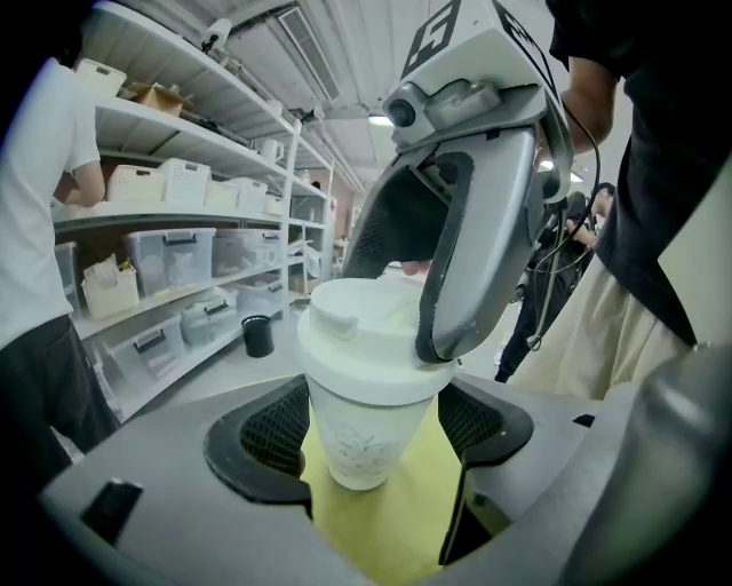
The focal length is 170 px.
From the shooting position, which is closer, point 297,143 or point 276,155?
point 276,155

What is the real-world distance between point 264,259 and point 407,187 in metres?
1.42

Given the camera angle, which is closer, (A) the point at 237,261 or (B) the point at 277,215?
(A) the point at 237,261

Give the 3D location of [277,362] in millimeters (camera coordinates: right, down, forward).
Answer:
(-686, 517, 1121)

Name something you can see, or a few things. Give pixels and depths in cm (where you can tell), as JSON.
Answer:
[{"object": "tabletop", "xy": [395, 530]}, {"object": "bottle", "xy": [357, 445]}, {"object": "lid", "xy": [366, 345], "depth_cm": 5.3}]

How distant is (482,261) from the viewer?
48mm

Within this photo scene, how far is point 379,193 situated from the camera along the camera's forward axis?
118mm

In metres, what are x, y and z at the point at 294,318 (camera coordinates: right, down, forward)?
(-0.836, 0.295, 1.776)

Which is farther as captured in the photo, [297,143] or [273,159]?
[297,143]

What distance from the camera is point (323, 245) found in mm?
2453

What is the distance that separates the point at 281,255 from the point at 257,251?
329mm

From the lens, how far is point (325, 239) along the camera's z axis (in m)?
2.48

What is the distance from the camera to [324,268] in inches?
105.67

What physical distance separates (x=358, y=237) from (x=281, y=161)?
1.90 meters

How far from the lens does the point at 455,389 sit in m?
0.07

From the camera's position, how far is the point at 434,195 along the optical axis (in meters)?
0.12

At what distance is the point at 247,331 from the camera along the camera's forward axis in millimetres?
1039

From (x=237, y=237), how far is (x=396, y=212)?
1236 millimetres
